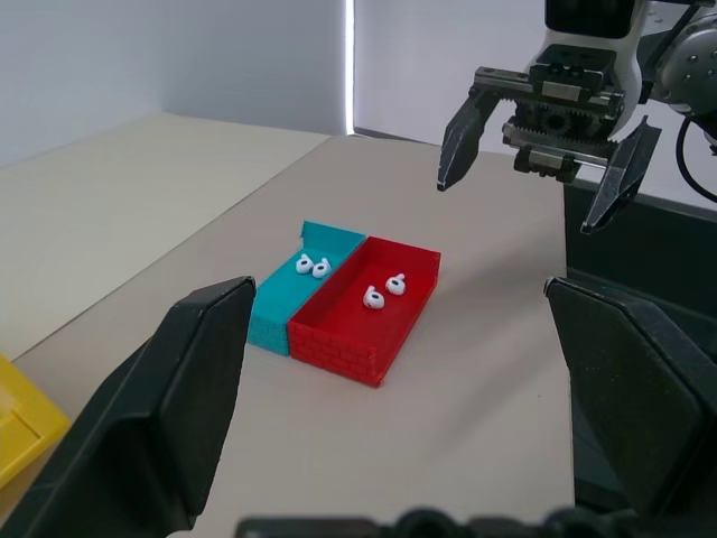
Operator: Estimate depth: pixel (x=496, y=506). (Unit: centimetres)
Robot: The estimated depth of pixel (x=496, y=506) from the camera is 23.8 centimetres.
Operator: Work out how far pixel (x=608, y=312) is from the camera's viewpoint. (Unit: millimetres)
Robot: Along the camera's viewing axis, pixel (x=608, y=312) is 80 millimetres out.
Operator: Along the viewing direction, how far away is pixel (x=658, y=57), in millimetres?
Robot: The distance between the lens and pixel (x=658, y=57) is 277 millimetres.
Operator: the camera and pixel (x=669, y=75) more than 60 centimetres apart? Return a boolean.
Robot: false
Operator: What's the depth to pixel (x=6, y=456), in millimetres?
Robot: In camera coordinates, pixel (x=6, y=456) has a depth of 229 millimetres.
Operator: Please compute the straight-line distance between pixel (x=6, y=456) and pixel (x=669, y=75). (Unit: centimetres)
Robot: As the crow flies, pixel (x=6, y=456) to pixel (x=669, y=75) is 44.7 centimetres.
